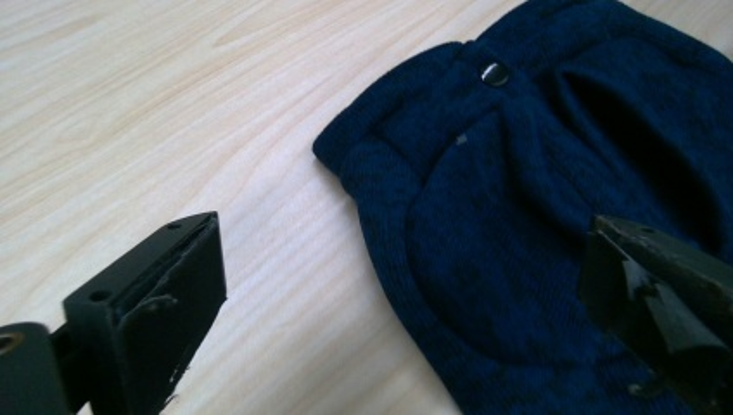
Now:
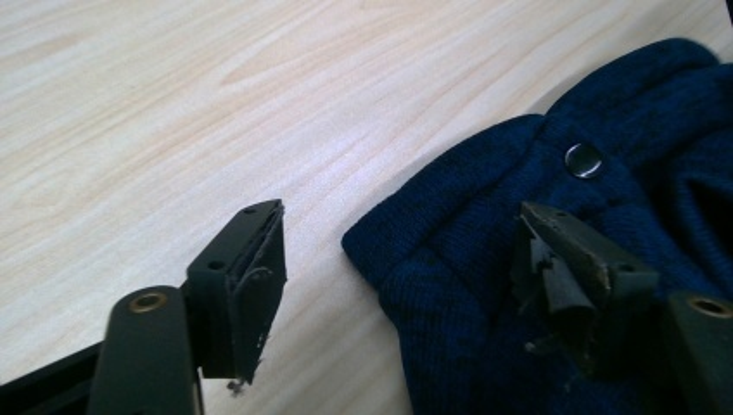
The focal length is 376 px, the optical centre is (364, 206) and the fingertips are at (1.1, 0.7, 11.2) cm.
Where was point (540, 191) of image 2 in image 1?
[458, 93]
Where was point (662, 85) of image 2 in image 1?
[553, 16]
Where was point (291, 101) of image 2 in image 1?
[270, 55]
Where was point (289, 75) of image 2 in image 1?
[268, 36]
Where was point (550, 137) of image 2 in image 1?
[465, 55]
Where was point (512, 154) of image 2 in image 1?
[436, 68]
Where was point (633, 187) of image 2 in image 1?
[531, 88]
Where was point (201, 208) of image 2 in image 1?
[203, 135]
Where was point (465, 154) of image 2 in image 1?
[401, 70]
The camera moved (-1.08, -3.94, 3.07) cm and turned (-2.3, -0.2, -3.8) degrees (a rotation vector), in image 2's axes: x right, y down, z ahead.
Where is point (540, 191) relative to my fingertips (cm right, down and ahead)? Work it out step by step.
In image 1: (458, 93)
Lens distortion: small
Without the rotation = (458, 93) rotated by (2.3, 0.2, 3.8) degrees = (468, 83)
Shift in y = 83 - 191 = -108 px
Pixels from centre = 83 - 206 = -123 px
Depth = (focal length · move down - pixels from centre · move ahead) / shift = (376 · (-3.94) - (-123) · 3.07) / (-108) = (-1481.44 - (-377.61)) / (-108) = -1103.83 / (-108) = 10.2 cm
Right of the camera = (x - centre x) · depth / focal length = (540 - 364) · 10.2 / 376 = 4.8 cm
Down from the camera = (y - centre y) · depth / focal length = (191 - 206) · 10.2 / 376 = -0.4 cm
From the fingertips = (right, down, depth) - fingertips = (4.8, -0.4, 10.2) - (1.1, 0.7, 11.2) = (3.7, -1.1, -1.0) cm
Between the fingers? maybe
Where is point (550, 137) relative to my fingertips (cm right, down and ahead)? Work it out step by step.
In image 1: (465, 55)
Lens distortion: small
Without the rotation = (465, 55) rotated by (2.3, 0.2, 3.8) degrees = (479, 44)
Shift in y = 44 - 137 = -93 px
Pixels from centre = 44 - 206 = -162 px
Depth = (focal length · move down - pixels from centre · move ahead) / shift = (376 · (-3.94) - (-162) · 3.07) / (-93) = (-1481.44 - (-497.34)) / (-93) = -984.1 / (-93) = 10.6 cm
Right of the camera = (x - centre x) · depth / focal length = (550 - 364) · 10.6 / 376 = 5.2 cm
Down from the camera = (y - centre y) · depth / focal length = (137 - 206) · 10.6 / 376 = -1.9 cm
From the fingertips = (right, down, depth) - fingertips = (5.2, -1.9, 10.6) - (1.1, 0.7, 11.2) = (4.1, -2.6, -0.6) cm
Between the fingers? no
